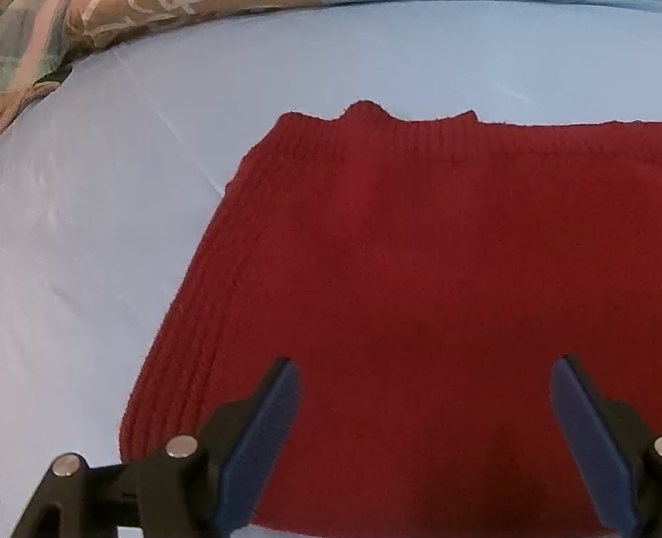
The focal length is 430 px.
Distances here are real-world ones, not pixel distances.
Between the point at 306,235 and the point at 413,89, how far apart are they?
208mm

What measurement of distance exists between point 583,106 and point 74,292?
43.6 cm

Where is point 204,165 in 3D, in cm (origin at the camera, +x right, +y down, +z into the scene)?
(-10.9, -8.4, 35.0)

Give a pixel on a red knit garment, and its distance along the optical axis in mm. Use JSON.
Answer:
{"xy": [493, 289], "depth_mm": 198}

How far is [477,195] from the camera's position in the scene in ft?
0.793

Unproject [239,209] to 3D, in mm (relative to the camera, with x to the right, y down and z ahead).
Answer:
(-59, -36, 271)

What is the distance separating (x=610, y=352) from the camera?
0.163m

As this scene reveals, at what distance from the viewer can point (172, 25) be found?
0.702 m

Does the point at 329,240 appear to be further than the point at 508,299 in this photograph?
Yes

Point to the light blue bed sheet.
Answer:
(35, 274)

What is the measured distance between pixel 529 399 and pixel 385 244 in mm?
110

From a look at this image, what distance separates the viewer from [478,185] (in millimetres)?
247

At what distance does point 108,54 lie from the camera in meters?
0.717

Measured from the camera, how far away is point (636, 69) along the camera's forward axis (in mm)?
336

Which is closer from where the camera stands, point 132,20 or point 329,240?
point 329,240

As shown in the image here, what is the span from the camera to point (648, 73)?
329 millimetres

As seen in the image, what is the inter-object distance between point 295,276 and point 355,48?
1.139 feet

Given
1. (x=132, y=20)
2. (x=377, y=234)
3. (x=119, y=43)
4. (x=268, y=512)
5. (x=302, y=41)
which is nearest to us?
(x=268, y=512)

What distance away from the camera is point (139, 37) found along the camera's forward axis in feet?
2.428
